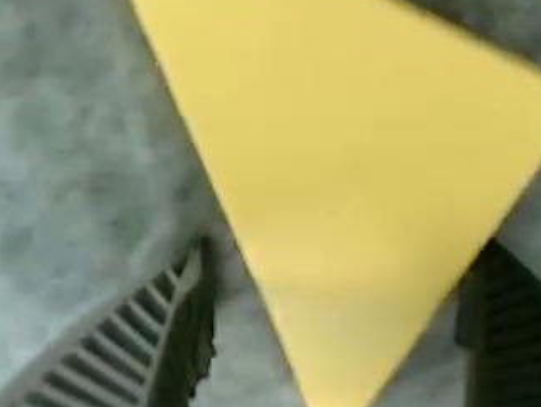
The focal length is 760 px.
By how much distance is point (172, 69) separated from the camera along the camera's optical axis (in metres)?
0.101

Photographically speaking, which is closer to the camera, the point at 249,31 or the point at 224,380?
the point at 249,31

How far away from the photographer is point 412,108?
10.4cm

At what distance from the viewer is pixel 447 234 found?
0.112m

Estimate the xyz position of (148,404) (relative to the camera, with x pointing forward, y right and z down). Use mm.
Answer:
(92, -14, 24)

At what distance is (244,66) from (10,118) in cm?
3.6

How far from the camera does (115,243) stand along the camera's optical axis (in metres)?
0.121

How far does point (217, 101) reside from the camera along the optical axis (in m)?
0.103

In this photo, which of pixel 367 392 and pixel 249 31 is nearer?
pixel 249 31

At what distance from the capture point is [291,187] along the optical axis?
110 millimetres

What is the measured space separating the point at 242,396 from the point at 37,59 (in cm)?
6.7

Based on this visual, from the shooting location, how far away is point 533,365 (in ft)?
0.311

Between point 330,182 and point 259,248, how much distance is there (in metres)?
0.015

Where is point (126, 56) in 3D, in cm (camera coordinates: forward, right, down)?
(10.6, -2.0, -2.1)

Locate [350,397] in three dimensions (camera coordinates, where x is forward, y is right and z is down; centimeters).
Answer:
(12.8, 1.3, 3.2)

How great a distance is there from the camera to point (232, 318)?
129mm

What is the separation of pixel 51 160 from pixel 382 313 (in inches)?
2.20

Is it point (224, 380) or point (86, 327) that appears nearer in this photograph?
point (86, 327)

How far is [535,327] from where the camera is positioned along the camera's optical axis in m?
0.102

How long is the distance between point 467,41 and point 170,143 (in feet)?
0.148
